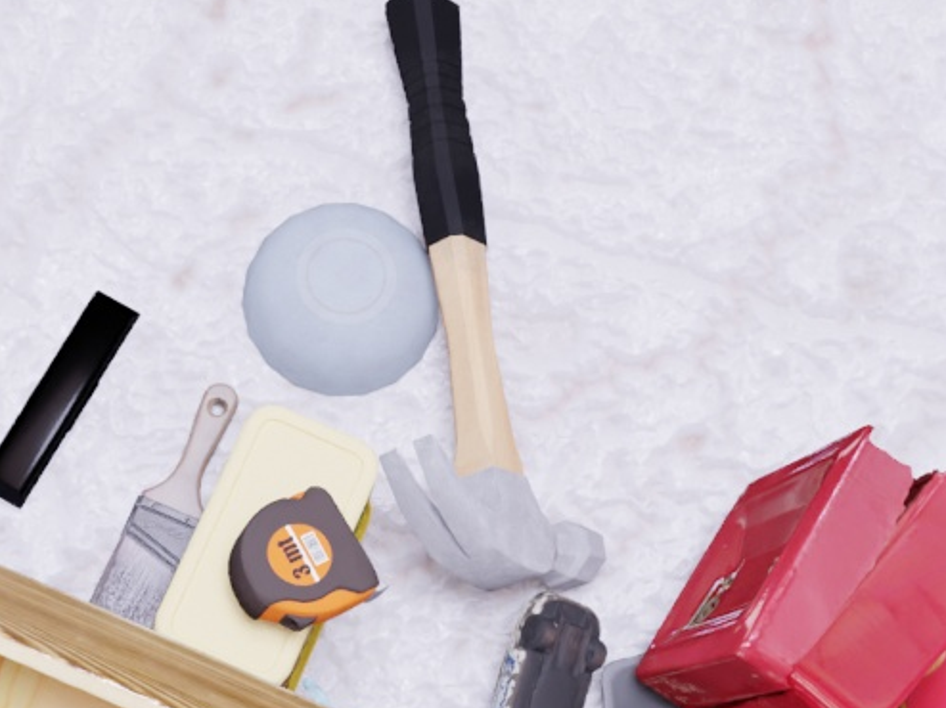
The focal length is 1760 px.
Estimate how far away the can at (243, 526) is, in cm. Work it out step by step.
Edges: (344, 433), (237, 670)
Physical size ≈ 12.7 cm
Size in pixels = sqrt((344 - 237)^2 + (670 - 433)^2) = 260 px
Distance from the camera = focal length * physical size / size in pixels = 1760 * 12.7 / 260 = 86.0 cm
